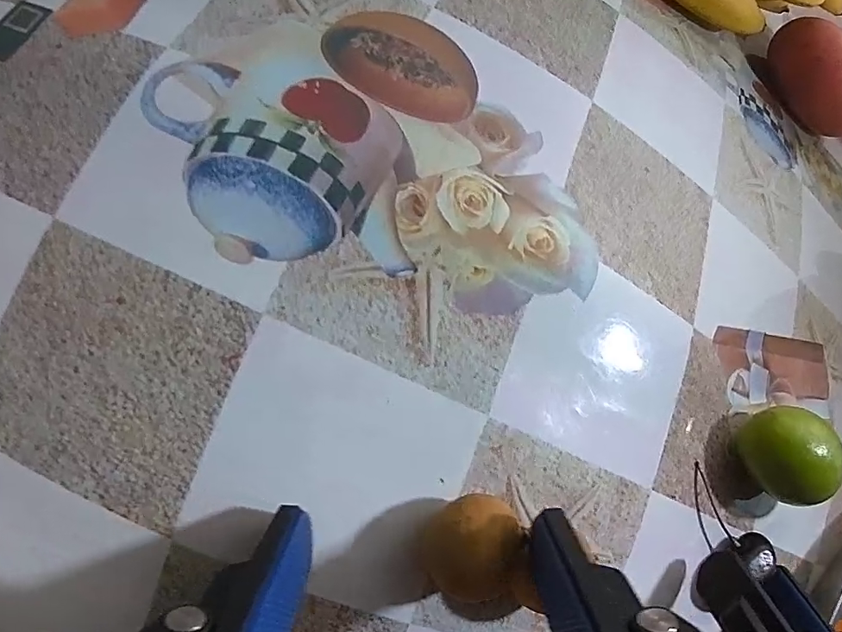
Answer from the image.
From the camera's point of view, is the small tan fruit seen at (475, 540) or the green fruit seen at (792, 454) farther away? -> The green fruit is the more distant one.
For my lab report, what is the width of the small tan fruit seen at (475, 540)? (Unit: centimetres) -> Approximately 2.6 centimetres.
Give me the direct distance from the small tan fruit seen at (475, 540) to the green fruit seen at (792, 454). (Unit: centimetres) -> I'd say 12.5 centimetres.
